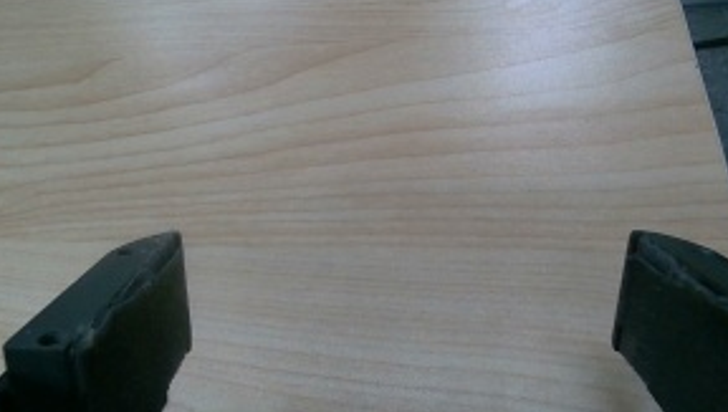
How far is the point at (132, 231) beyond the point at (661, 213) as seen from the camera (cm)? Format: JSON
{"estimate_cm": 2.5}
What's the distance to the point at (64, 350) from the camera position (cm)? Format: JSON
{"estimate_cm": 6.2}
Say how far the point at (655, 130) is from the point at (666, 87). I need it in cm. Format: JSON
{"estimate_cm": 1.8}
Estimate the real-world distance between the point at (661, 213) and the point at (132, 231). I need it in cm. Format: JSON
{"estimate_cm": 14.2}
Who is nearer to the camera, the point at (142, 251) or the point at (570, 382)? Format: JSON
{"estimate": "point at (142, 251)"}
